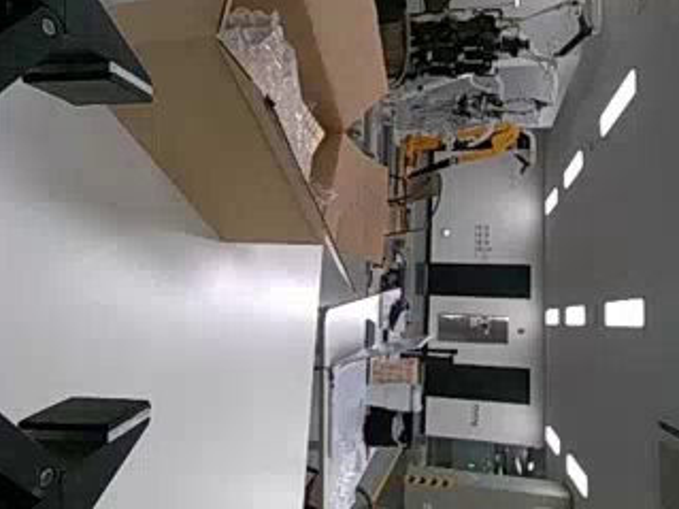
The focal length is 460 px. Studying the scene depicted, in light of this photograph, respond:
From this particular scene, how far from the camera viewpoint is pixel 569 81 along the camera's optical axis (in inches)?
274.31

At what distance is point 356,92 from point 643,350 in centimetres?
492.4

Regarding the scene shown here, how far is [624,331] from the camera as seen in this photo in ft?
15.83

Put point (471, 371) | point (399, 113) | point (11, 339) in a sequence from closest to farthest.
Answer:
point (11, 339), point (399, 113), point (471, 371)

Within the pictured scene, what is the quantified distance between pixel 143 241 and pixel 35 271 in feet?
0.32

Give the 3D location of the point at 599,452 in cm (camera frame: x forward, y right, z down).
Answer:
(560.8, 327.6, 250.3)

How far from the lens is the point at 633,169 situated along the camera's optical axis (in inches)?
184.64

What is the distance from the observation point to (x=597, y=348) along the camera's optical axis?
5812mm

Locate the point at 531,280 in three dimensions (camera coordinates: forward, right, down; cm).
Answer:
(964.1, 410.6, 54.8)

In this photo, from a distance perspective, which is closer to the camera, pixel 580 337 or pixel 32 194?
pixel 32 194

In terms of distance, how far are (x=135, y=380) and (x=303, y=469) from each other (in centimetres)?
41.8

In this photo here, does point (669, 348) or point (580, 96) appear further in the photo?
point (580, 96)

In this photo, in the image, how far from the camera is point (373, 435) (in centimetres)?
159.4

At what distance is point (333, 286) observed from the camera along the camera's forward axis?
3813 mm

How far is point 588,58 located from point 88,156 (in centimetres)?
738.8

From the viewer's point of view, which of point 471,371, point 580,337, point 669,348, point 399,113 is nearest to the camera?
point 669,348

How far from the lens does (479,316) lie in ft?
32.20

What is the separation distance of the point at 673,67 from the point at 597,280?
9.893 feet

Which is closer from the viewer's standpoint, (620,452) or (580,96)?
(620,452)

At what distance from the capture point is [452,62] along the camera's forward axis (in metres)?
3.04

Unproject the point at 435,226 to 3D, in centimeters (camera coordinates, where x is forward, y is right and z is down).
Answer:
(1029.0, 216.9, -62.4)

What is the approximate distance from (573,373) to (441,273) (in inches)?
145.14

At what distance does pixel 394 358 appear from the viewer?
5.594 ft
